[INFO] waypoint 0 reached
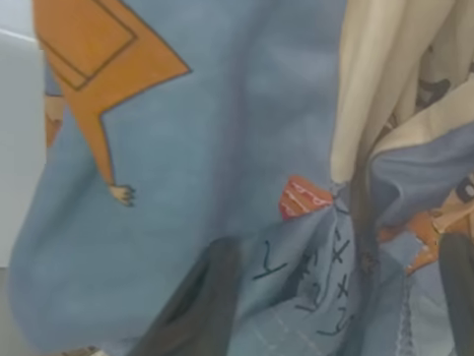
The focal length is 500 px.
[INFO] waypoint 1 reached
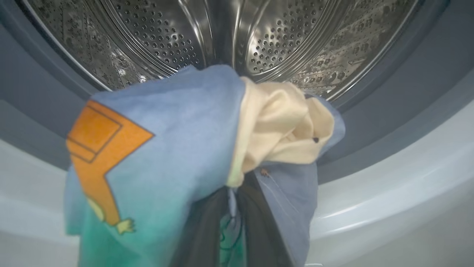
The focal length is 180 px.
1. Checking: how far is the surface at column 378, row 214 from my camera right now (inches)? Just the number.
6.6
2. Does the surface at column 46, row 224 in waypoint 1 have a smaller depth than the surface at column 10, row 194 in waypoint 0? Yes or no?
yes
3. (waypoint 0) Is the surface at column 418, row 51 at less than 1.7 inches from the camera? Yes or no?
no
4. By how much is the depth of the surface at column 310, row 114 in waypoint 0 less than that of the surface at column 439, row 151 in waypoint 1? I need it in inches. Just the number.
1.8
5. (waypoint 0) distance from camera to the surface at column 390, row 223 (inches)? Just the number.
4.3
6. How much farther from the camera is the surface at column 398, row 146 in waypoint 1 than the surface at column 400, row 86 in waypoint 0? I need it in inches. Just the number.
0.9
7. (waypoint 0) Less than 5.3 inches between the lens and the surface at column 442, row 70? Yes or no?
yes
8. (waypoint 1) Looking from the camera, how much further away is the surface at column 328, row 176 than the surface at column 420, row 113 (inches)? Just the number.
1.2
